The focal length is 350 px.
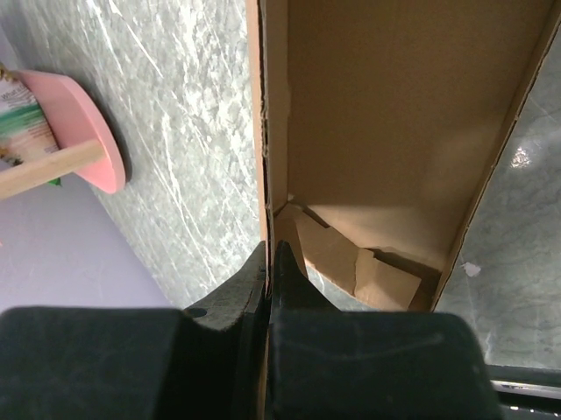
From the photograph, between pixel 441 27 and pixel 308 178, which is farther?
pixel 308 178

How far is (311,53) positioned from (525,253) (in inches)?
6.22

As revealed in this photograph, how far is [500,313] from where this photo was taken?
20.4 centimetres

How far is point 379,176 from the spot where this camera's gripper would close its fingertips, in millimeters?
96

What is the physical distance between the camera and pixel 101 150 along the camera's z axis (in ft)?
1.501

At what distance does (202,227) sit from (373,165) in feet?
0.918

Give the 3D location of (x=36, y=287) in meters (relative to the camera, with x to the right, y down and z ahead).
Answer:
(-0.492, 0.156, 0.668)

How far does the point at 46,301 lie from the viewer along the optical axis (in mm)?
669

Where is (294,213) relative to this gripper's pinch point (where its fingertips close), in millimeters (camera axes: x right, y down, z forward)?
(11, -15, 114)

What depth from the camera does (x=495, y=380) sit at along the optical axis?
23.2 cm

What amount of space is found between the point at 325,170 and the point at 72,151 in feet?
1.192

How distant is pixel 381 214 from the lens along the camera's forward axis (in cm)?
22.5

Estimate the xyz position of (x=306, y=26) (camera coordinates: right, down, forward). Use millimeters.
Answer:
(11, -101, 190)

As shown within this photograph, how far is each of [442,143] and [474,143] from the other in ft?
0.051

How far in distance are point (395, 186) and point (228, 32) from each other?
0.160 m

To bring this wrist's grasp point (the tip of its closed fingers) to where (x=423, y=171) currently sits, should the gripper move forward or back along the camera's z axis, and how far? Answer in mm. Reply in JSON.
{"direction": "forward", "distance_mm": 42}

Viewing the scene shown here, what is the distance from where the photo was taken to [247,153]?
0.975 ft

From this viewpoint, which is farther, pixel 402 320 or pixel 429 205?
pixel 429 205

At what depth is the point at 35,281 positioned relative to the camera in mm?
670

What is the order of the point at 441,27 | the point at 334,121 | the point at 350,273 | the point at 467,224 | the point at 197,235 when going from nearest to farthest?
the point at 441,27 < the point at 467,224 < the point at 334,121 < the point at 350,273 < the point at 197,235

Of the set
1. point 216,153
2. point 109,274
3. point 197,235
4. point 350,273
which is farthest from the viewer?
point 109,274

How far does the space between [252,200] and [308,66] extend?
15.4cm

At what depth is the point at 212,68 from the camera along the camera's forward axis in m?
0.275

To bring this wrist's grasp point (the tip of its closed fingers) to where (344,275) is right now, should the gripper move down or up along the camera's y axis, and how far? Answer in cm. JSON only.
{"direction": "down", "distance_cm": 2.9}

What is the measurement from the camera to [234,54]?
251 millimetres

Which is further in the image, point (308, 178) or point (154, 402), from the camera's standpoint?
point (308, 178)

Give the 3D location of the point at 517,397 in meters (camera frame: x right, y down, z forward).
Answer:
(0.154, 0.127, 0.227)
